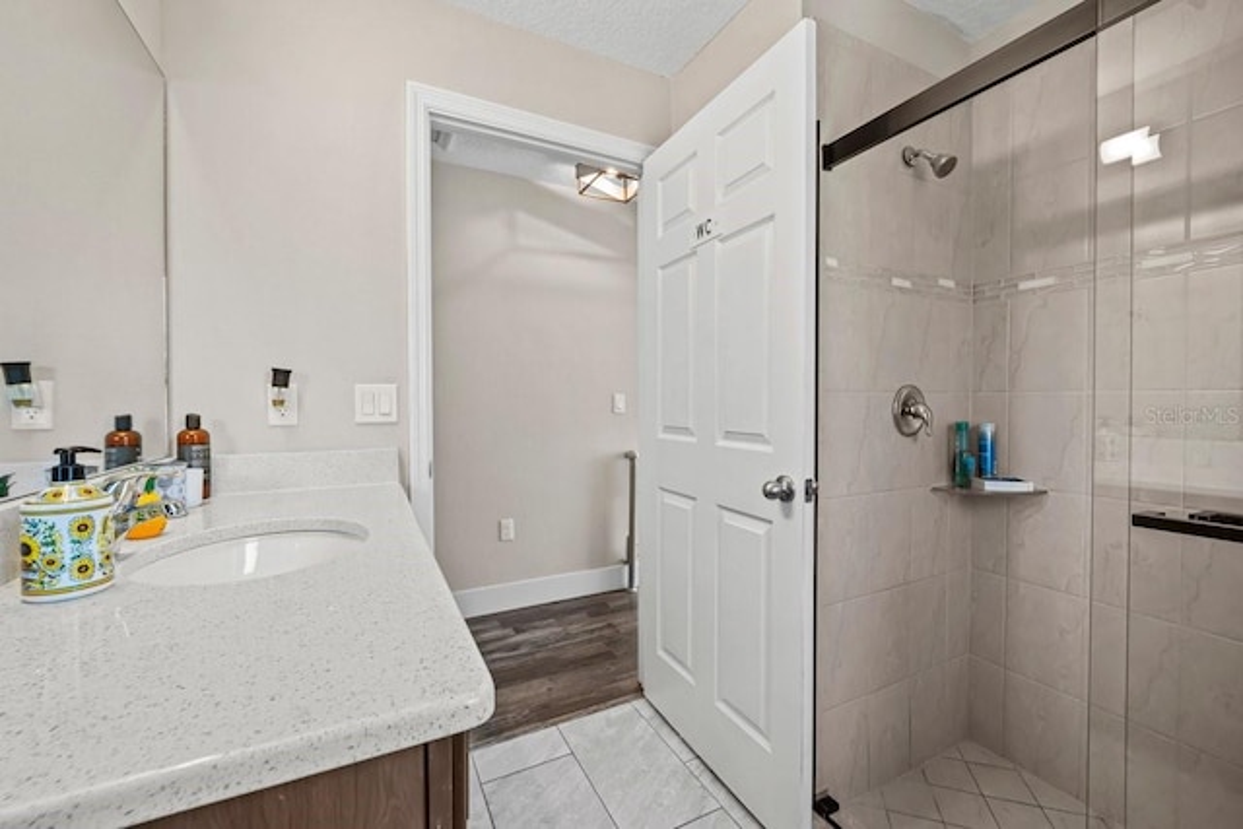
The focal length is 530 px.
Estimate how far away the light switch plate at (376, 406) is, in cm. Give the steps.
Opposite edges: (354, 404), (397, 404)
True size ≈ 13.2 cm
Apparent size = 397 − 354 = 43 px
Distance = focal length × true size ÷ apparent size = 530 × 13.2 ÷ 43 = 162.7 cm
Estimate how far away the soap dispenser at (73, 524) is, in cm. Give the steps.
Opposite edges: (68, 447), (67, 599)
True size ≈ 19.9 cm
Apparent size = √((68 − 67)² + (599 − 447)²) = 152 px
Distance = focal length × true size ÷ apparent size = 530 × 19.9 ÷ 152 = 69.4 cm
